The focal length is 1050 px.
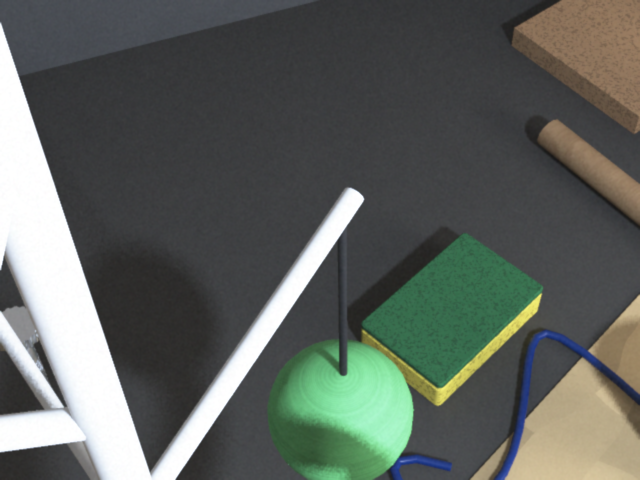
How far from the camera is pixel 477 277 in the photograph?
74.5 centimetres

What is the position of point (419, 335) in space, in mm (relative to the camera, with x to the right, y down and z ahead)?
(68, 65, 716)

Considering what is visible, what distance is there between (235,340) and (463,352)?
0.164 m

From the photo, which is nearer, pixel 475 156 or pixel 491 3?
pixel 475 156

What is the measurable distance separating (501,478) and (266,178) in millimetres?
312

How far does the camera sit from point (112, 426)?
277mm

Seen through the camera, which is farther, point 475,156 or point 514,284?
point 475,156

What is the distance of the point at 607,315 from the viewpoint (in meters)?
0.758

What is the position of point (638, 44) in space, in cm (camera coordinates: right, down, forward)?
(27.6, -16.9, 90.6)

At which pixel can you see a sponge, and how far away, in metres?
(452, 316), 0.725 metres

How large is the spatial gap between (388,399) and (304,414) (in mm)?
37

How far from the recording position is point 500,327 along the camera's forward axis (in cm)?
71.9

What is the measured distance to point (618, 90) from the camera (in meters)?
0.871

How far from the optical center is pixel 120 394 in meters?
0.274

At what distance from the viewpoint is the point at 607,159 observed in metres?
0.819

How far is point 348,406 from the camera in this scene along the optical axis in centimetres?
44.8

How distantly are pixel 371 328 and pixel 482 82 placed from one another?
0.296m

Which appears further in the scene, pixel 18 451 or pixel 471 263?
pixel 471 263
